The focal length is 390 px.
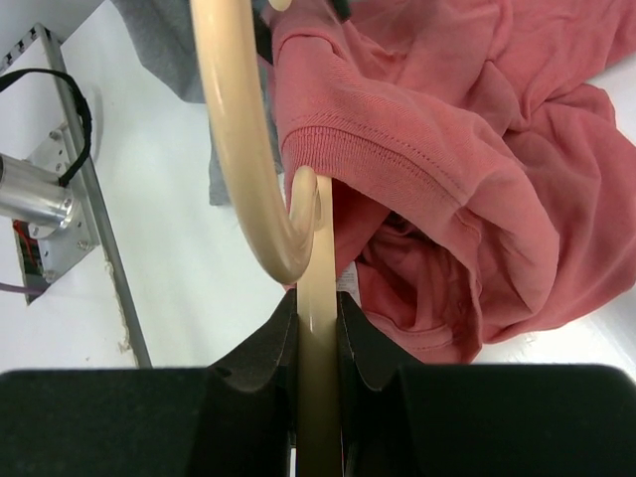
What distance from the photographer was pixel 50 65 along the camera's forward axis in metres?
0.556

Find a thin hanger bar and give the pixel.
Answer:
[318, 249]

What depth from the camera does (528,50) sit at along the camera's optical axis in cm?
25.1

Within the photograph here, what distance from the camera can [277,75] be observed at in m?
0.147

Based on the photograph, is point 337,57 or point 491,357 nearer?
point 337,57

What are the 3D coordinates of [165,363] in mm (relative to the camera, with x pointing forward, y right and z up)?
(366, -151, -113)

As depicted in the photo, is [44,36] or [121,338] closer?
[121,338]

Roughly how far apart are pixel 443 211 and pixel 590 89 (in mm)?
181

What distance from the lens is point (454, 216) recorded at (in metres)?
0.167

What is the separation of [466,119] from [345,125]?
0.056m

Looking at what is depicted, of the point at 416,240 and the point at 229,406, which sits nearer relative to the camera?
the point at 229,406

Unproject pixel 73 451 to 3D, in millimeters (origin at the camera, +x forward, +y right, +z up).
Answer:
(29, -19, -16)

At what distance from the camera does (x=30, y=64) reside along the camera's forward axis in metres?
0.579

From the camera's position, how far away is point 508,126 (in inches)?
9.42

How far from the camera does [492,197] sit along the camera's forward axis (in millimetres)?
164

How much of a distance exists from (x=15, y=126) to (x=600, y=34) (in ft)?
2.279

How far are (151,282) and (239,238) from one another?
0.367 feet

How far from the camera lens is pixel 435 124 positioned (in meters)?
0.145
